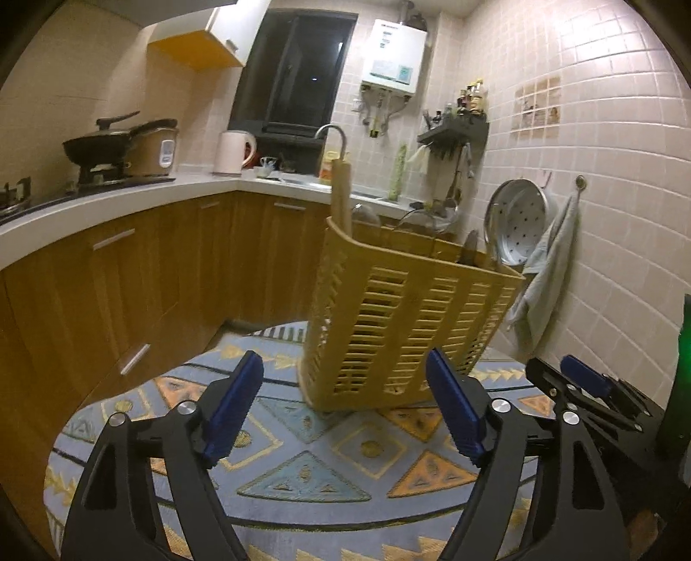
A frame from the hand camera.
- closer: the point at x=230, y=199 or the point at x=349, y=453: point at x=349, y=453
- nearer of the point at x=299, y=163 and the point at x=223, y=149: point at x=223, y=149
- dist the point at x=349, y=453 to the point at x=299, y=163 (centimeters): 176.9
- depth offset the point at x=283, y=315 relative to the point at x=173, y=399 (centimeters): 119.2
